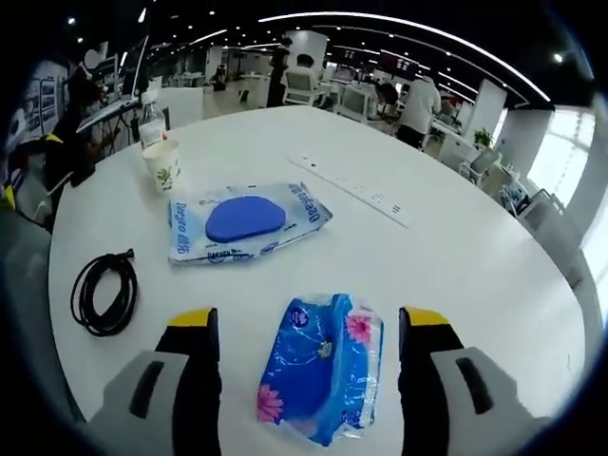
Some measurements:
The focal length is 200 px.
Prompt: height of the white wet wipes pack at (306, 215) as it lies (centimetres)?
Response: 2.3 cm.

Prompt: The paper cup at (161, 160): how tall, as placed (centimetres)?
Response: 8.0 cm.

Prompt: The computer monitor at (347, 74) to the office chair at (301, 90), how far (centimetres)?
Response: 112.4 cm.

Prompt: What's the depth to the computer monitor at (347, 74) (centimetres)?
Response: 273.3 cm.

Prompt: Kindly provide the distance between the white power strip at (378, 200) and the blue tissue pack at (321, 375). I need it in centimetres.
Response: 32.0 cm.

